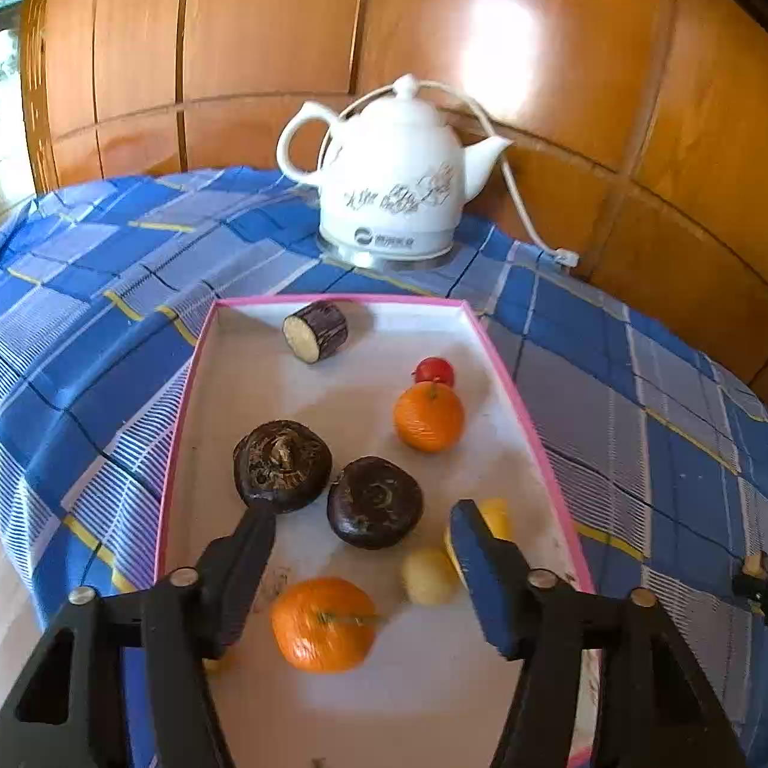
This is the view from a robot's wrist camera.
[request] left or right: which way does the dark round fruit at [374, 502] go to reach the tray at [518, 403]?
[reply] right
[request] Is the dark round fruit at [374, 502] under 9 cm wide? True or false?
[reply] true
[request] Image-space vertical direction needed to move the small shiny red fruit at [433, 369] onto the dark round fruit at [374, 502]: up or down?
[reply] down
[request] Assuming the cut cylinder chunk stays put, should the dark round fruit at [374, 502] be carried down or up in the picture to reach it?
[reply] up
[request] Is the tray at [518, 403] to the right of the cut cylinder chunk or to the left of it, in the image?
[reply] right
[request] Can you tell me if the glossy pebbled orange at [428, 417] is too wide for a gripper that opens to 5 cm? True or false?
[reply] false
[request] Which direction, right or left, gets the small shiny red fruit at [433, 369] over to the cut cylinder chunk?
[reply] left
